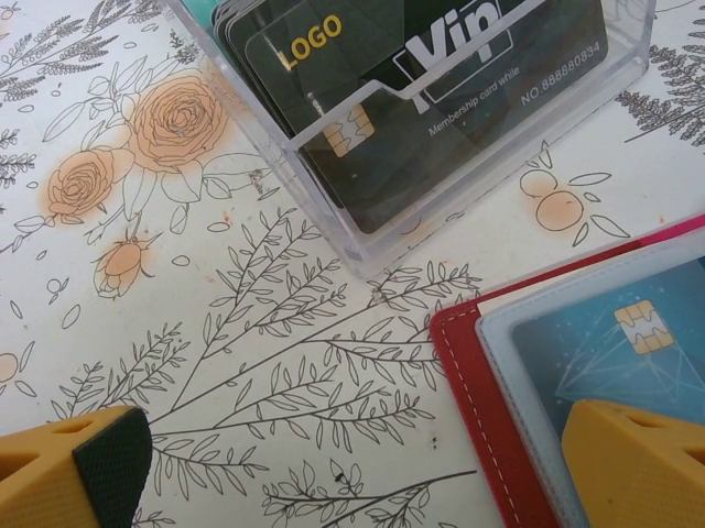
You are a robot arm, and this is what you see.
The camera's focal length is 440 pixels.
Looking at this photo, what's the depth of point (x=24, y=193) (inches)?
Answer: Somewhere near 6.2 in.
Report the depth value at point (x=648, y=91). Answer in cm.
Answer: The camera is 12.5 cm from point (x=648, y=91).
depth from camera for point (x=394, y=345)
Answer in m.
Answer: About 0.116 m.
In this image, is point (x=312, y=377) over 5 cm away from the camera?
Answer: Yes.
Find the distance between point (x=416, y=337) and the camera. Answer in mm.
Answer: Somewhere near 116 mm.
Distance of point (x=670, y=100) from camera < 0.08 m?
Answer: No.
